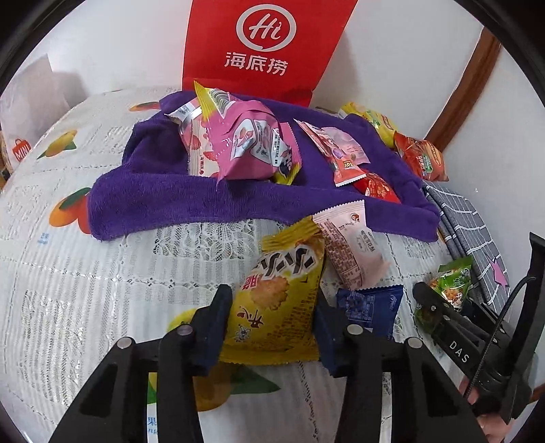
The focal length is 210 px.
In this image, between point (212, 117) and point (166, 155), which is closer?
point (212, 117)

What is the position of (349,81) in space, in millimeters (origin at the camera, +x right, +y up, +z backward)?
(187, 363, -360)

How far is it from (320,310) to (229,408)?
7.7 centimetres

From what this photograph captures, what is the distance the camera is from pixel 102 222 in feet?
0.384

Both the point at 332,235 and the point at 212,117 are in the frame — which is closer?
the point at 212,117

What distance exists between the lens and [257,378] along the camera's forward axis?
0.337 feet

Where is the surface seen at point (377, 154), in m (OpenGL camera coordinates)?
(0.173, 0.133, -0.284)

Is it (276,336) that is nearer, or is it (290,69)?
(276,336)

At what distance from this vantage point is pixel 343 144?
0.272 metres

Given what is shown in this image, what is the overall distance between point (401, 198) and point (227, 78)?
31.8 cm

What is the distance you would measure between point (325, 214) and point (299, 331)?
0.307ft

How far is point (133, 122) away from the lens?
0.220m

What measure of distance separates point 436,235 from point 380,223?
131 mm

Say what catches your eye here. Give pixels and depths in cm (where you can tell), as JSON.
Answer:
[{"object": "lace-covered worktop", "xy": [85, 273]}, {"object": "red paper bag", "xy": [266, 48]}, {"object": "purple towel", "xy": [164, 194], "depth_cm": 12.7}, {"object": "yellow cracker pkt", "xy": [283, 307], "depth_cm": 9.4}, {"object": "blue pkt", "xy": [368, 307], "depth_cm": 12.9}, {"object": "pale pink pkt", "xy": [347, 249], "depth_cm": 15.0}]

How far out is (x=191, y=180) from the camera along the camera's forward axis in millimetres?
130

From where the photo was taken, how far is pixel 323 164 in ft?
0.800

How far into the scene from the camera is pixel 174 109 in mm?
196

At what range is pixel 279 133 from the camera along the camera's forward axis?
13.5 centimetres
